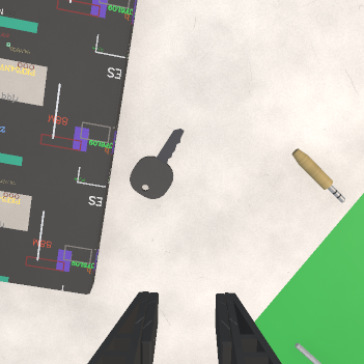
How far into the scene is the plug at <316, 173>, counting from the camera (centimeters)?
26.8 cm
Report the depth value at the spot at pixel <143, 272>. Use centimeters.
29.2 cm
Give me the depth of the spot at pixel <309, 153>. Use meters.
0.273 m
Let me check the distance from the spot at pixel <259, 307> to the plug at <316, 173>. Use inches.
3.7 in
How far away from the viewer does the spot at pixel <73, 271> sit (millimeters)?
276 mm
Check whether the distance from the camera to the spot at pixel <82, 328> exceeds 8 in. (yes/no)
yes
